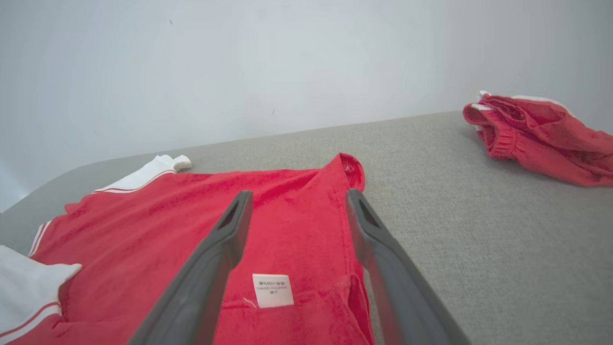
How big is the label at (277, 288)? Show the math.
Actual size ~ 2.5 cm
Opposite edges: (255, 291), (290, 287)
Size in the image = sqrt((290 - 255)**2 + (291 - 287)**2) = 35 px
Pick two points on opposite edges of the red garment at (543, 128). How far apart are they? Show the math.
Actual size ~ 7.0 cm
Opposite edges: (531, 169), (552, 100)
Size in the image = sqrt((552 - 531)**2 + (169 - 100)**2) = 72 px
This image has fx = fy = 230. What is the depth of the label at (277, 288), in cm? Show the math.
Depth = focal length * actual size / size in the image = 230 * 2.5 / 35 = 16.4 cm
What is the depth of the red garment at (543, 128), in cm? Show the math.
Depth = focal length * actual size / size in the image = 230 * 7.0 / 72 = 22.4 cm
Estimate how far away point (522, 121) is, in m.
0.235
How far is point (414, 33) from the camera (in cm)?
50.9
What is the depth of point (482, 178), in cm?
25.4
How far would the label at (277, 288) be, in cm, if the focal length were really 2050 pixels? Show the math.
Depth = focal length * actual size / size in the image = 2050 * 2.5 / 35 = 146.4 cm
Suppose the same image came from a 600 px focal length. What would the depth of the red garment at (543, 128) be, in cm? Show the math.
Depth = focal length * actual size / size in the image = 600 * 7.0 / 72 = 58.3 cm
